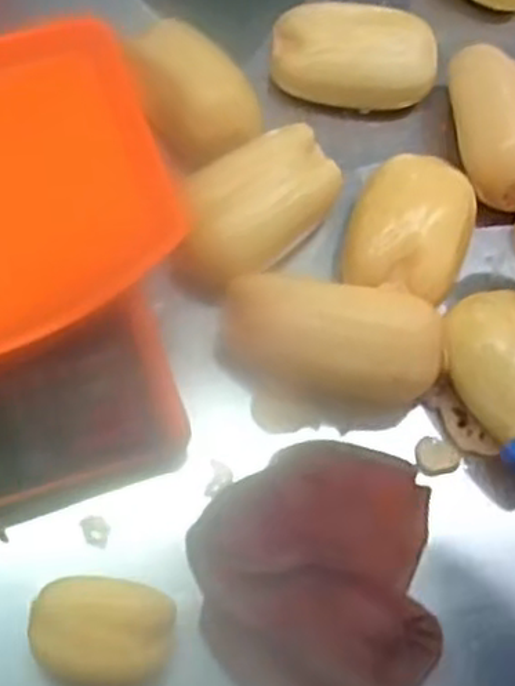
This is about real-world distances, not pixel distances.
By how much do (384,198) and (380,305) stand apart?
9.0 cm

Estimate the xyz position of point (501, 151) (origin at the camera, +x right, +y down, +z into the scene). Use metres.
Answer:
(0.177, -0.140, 0.663)

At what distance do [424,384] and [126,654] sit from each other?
25.5 centimetres

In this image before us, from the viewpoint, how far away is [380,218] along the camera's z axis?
63.5 cm

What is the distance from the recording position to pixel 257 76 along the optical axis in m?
0.748

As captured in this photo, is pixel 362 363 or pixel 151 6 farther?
pixel 151 6

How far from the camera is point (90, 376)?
0.550 m

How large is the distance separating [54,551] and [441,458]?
0.265 meters

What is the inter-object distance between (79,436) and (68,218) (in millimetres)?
136

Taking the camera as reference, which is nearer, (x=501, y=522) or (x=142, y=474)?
(x=142, y=474)

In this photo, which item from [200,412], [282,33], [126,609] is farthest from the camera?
[282,33]

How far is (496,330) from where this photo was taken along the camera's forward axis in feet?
1.976

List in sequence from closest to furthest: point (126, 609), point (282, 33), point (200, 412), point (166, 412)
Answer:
point (126, 609)
point (166, 412)
point (200, 412)
point (282, 33)

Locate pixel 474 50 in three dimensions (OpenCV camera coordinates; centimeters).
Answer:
(16.7, -22.6, 69.9)

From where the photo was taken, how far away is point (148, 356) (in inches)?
21.81

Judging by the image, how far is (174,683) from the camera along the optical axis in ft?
1.814

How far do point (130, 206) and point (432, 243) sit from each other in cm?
21.7

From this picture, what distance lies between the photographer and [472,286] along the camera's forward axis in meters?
0.706

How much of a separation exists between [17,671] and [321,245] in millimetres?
372

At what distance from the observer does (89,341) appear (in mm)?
543

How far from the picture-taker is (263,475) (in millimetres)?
577

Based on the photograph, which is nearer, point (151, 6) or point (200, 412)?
point (200, 412)

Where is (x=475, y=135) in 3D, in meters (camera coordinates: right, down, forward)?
(0.161, -0.154, 0.674)
